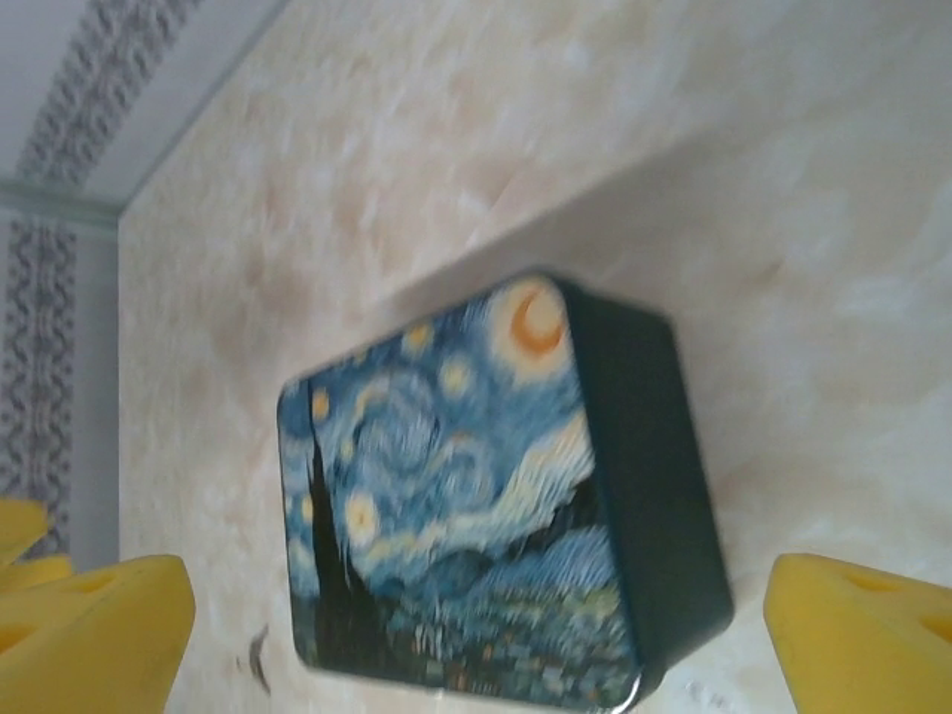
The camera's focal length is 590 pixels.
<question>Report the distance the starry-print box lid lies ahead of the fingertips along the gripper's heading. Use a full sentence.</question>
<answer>Moving straight along its axis, the tool tip reaches the level of the starry-print box lid after 3.0 in.</answer>
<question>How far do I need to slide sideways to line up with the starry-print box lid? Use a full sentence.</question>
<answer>The lateral offset of the starry-print box lid from the gripper fingertips is 0.3 in right.</answer>
